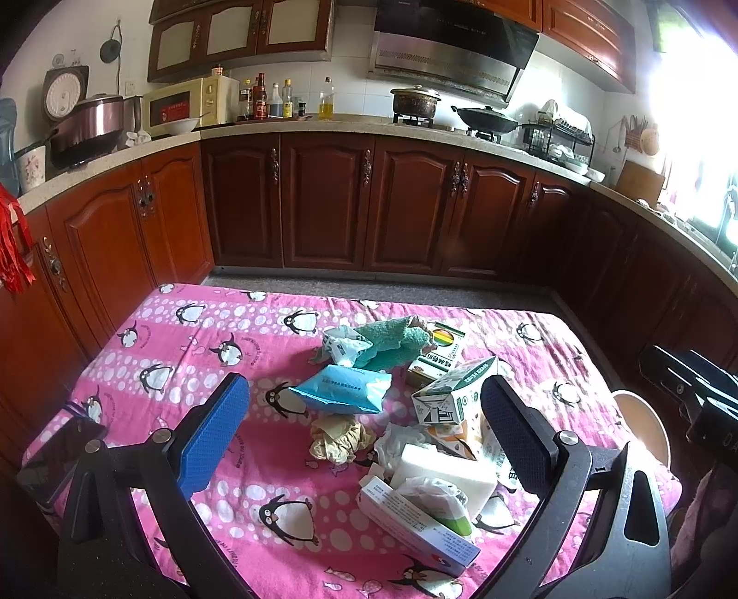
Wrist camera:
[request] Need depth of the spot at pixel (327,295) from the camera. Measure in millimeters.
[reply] 1364
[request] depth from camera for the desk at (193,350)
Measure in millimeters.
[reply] 345
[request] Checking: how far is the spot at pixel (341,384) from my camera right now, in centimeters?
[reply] 25.5
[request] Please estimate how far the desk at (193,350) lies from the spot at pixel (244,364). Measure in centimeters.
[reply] 8.5
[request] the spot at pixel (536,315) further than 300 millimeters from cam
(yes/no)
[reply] Yes.
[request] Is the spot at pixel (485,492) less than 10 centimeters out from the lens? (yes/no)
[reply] No.
